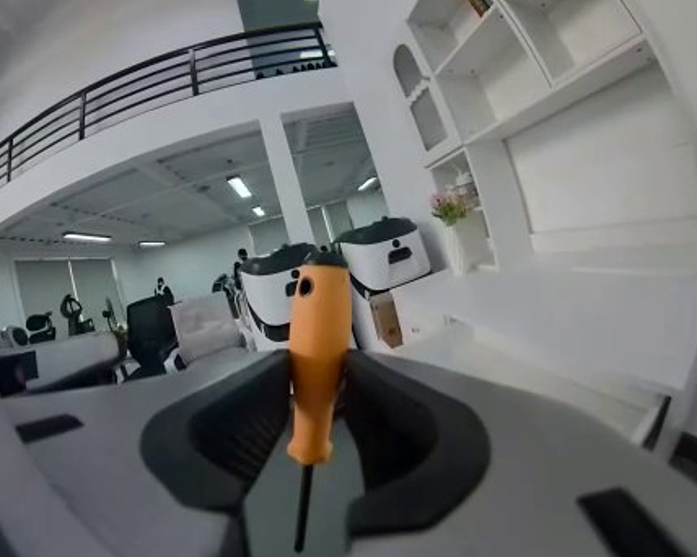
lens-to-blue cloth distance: not visible
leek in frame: no
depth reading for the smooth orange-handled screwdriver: 0.10 m
